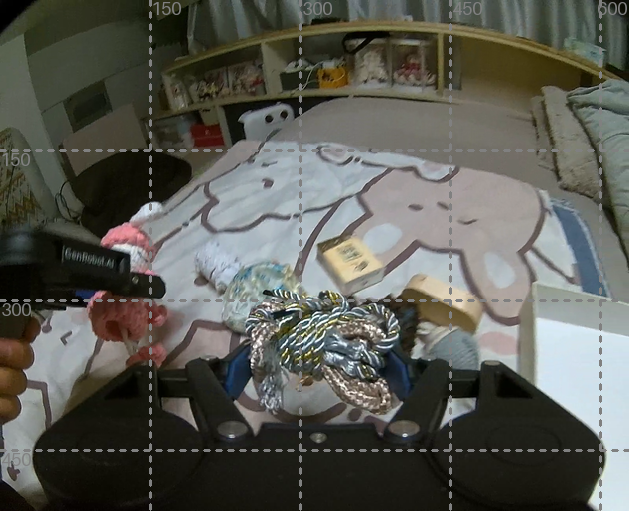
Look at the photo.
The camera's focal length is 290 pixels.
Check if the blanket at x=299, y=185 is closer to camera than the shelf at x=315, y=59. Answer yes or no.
Yes.
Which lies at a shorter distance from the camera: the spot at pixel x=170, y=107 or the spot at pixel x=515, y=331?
spot at pixel x=515, y=331
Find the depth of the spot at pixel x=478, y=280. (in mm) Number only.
323
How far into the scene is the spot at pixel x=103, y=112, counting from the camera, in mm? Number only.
1520
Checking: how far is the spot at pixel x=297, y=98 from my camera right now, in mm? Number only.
1067
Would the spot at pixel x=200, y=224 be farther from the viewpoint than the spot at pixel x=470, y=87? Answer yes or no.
No.
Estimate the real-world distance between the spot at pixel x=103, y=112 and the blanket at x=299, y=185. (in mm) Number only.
2201
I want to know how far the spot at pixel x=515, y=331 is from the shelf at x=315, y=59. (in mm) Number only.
1306
